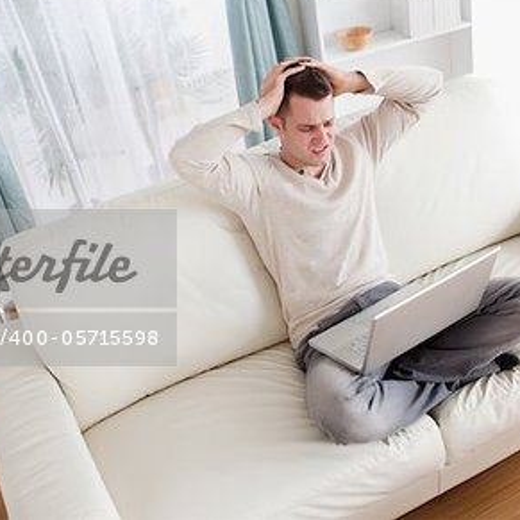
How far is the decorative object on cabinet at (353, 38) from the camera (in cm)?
270.5
